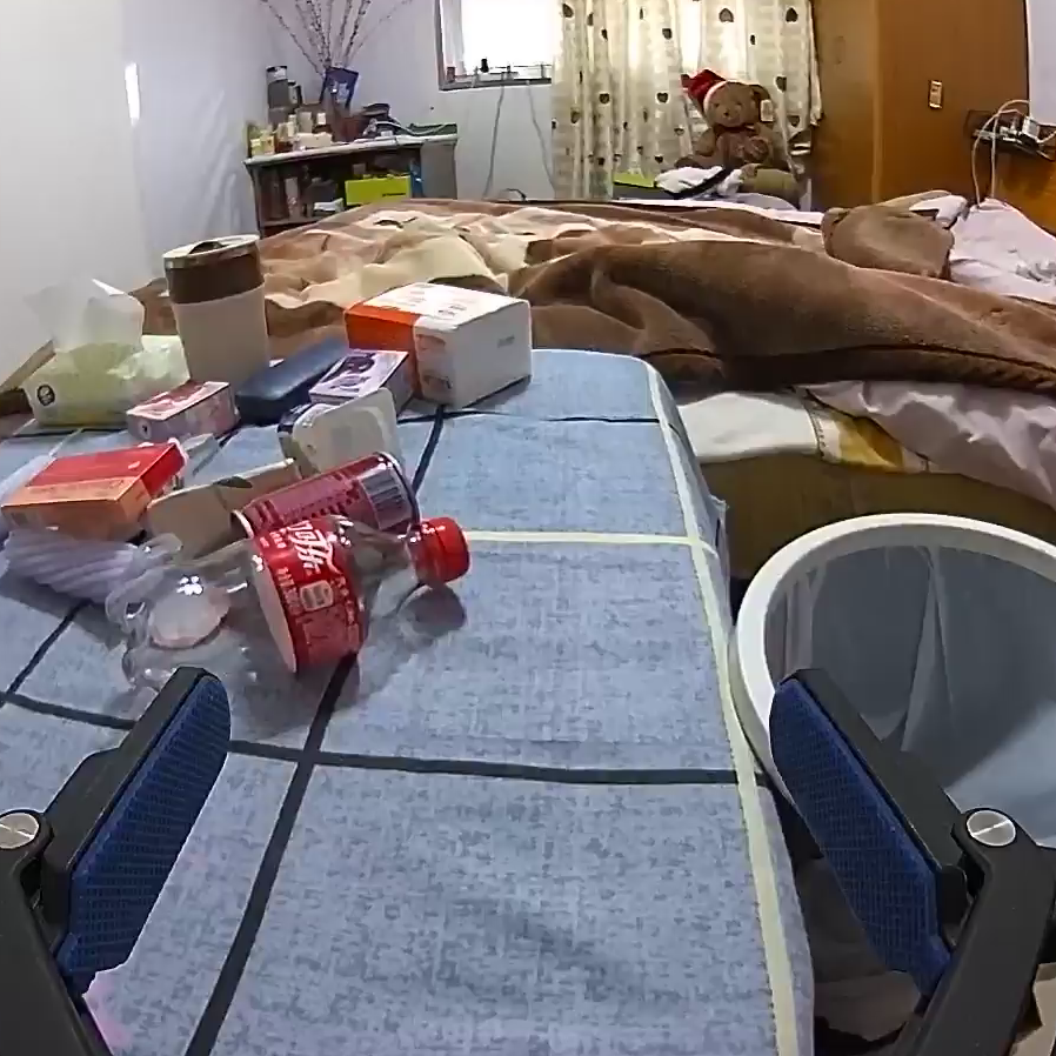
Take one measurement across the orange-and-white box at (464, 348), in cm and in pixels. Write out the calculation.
Actual size ≈ 15.0 cm
Opposite edges: (346, 328), (530, 360)
Size in pixels = √((530 - 346)² + (360 - 328)²) = 187 px
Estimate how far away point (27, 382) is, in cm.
56.1
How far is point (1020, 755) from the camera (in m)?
0.298
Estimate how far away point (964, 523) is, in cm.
33.7
